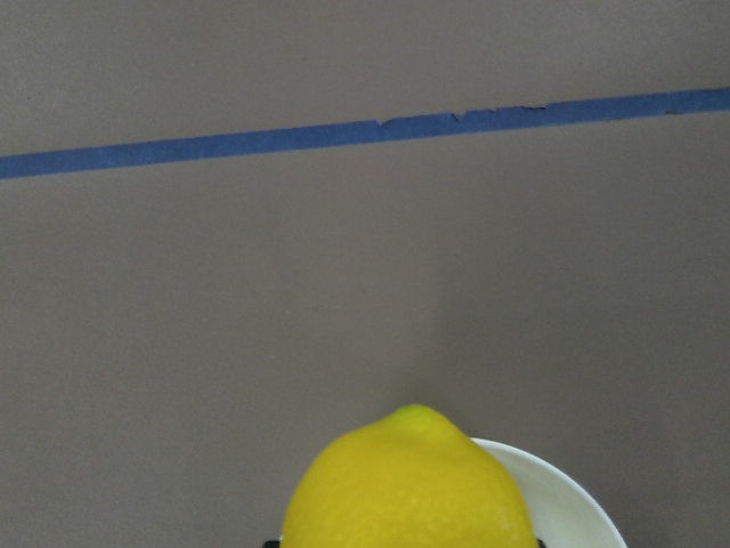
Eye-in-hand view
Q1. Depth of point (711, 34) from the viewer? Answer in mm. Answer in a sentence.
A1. The distance from the camera to point (711, 34) is 224 millimetres.

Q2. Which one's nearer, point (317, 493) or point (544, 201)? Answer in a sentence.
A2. Measured from the camera, the closer of point (317, 493) and point (544, 201) is point (317, 493).

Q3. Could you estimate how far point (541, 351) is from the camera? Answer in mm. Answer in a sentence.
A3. The camera is separated from point (541, 351) by 214 millimetres.

